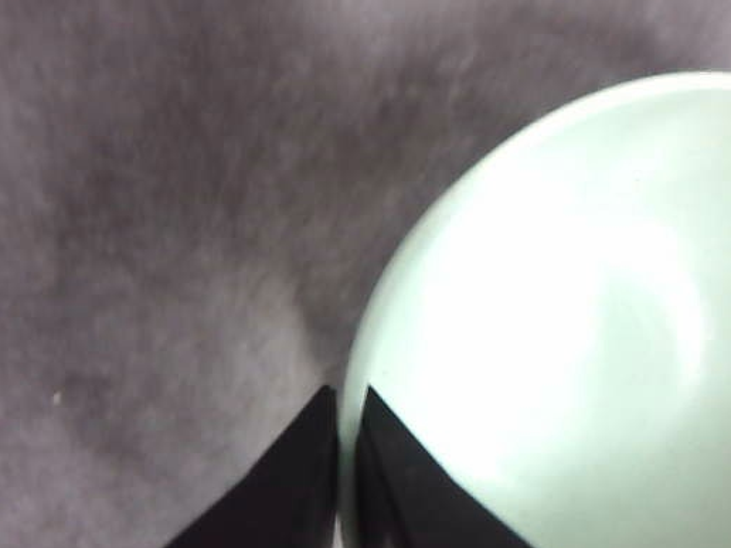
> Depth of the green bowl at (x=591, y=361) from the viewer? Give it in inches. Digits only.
6.7
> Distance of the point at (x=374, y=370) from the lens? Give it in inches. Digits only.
4.5
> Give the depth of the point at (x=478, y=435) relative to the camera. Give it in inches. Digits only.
6.4
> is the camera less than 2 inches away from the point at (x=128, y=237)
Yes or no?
No.
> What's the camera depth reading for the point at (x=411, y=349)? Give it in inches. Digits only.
5.9
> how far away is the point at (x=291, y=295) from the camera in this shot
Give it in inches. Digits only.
6.4
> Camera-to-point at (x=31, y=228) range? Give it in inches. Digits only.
5.8
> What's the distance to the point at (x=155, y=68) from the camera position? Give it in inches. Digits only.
5.9
